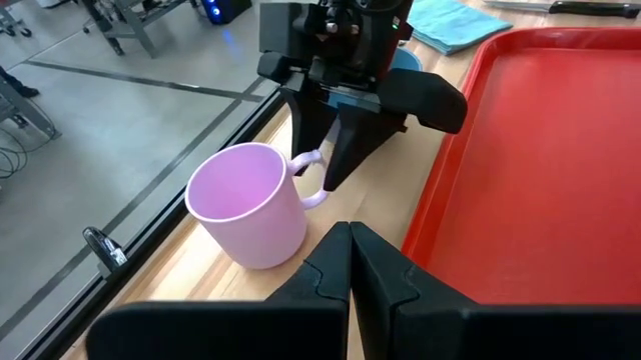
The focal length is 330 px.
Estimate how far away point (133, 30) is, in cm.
327.5
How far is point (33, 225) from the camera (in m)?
1.857
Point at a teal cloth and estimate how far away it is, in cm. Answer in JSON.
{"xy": [451, 25], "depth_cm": 53.9}
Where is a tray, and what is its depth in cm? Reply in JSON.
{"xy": [524, 234], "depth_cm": 27.6}
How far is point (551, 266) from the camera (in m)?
0.254
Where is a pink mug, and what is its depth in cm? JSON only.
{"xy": [238, 194], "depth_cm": 31.7}
